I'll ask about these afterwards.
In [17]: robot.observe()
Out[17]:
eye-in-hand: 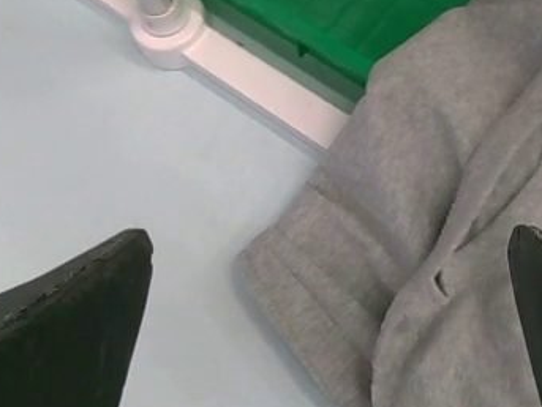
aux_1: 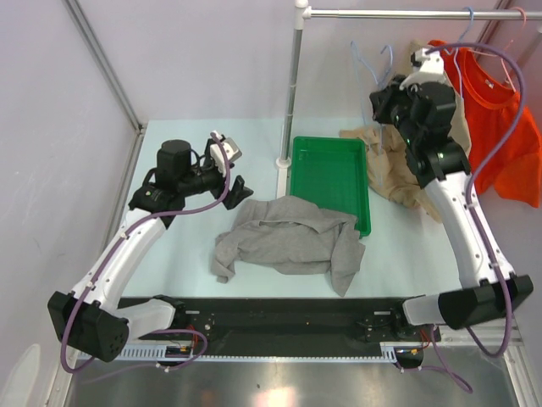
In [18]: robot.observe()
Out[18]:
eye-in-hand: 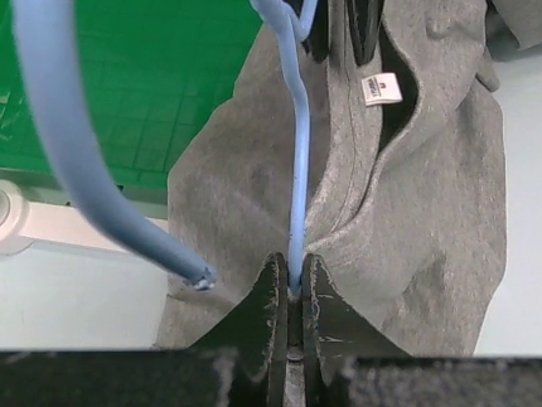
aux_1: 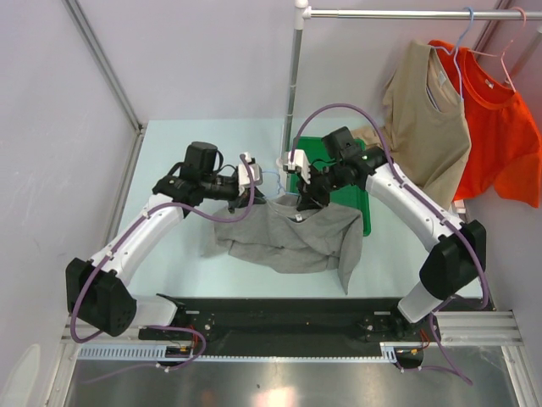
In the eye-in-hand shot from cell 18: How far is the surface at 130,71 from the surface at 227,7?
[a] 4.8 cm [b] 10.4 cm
[b] 10.4 cm
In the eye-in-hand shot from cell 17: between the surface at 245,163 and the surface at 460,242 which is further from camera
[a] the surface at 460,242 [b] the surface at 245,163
[b] the surface at 245,163
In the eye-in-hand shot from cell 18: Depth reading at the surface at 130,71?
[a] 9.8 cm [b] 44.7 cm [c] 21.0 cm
[b] 44.7 cm
